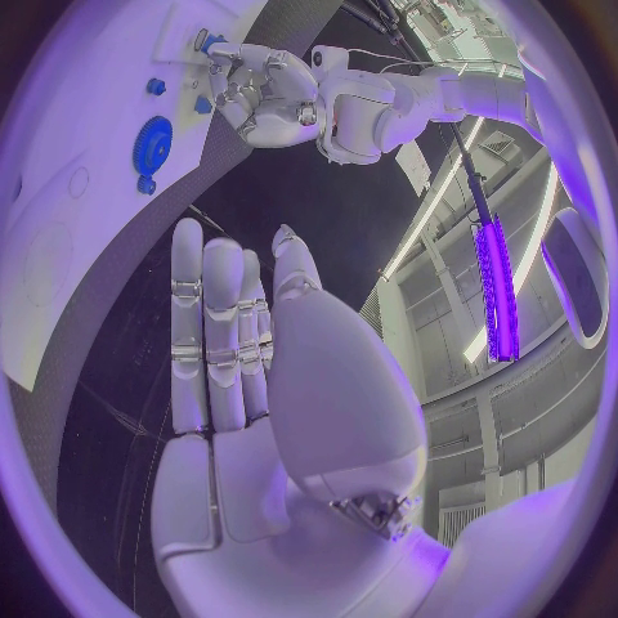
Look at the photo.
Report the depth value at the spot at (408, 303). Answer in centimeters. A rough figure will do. Roughly 280 cm from the viewpoint.
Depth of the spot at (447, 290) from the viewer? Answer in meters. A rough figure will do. Around 1.83 m.
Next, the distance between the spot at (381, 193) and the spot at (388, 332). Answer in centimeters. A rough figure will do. 156 cm or so.
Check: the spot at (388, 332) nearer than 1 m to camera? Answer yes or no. No.
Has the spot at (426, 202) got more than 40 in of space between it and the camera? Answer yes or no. Yes.
